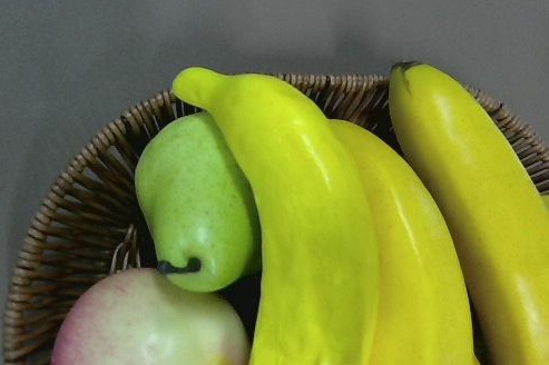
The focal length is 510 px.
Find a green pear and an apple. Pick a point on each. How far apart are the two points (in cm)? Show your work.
Green pear: pixel (195, 198), depth ≈ 18.8 cm
Apple: pixel (140, 339), depth ≈ 18.7 cm
Offset in the image plane ≈ 5.5 cm
Depth offset = 18.8 - 18.7 = 0.1 cm
Total distance = √(offset in the image plane² + depth offset²) = √(5.5² + 0.1²) = 5.5 cm
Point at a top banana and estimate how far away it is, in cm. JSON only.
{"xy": [319, 243], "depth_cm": 16.5}
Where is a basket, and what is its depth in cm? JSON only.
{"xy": [86, 234], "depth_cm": 24.3}
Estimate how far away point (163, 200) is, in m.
0.195
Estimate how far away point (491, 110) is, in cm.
27.9
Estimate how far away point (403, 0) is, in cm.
32.0
